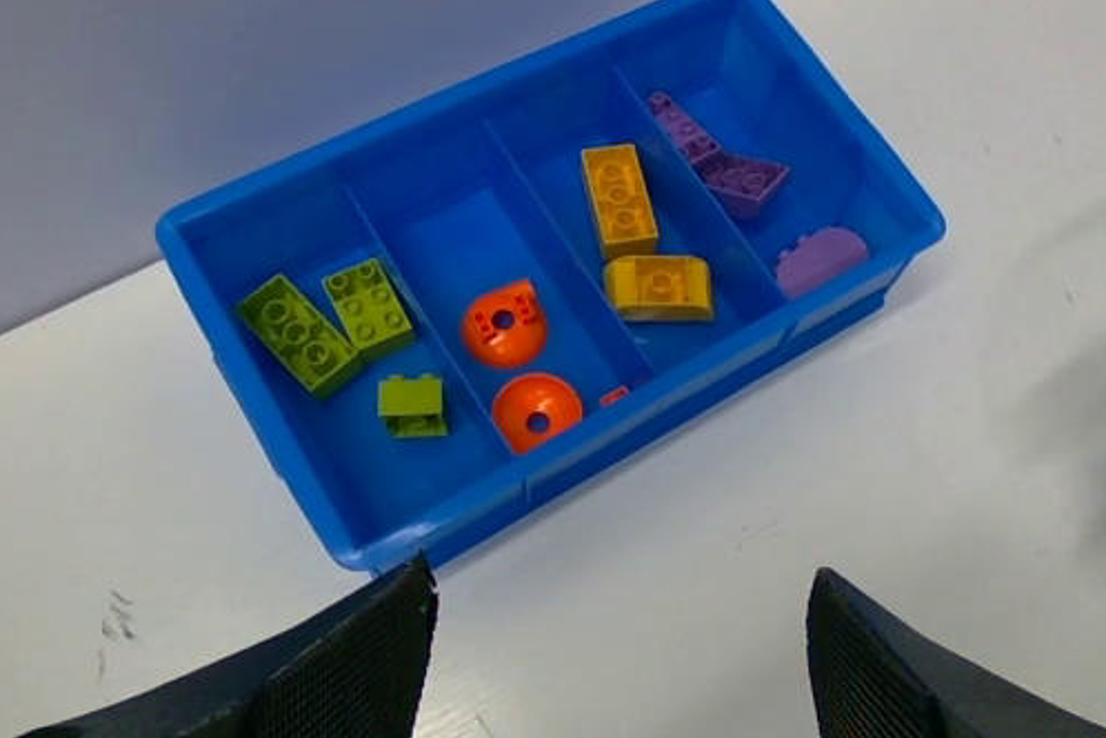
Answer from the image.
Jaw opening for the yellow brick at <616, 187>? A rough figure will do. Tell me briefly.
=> My estimate is 33 millimetres.
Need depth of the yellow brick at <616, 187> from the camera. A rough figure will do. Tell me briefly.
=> I'd estimate 504 millimetres.
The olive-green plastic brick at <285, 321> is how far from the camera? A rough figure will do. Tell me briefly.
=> The depth is 457 millimetres.
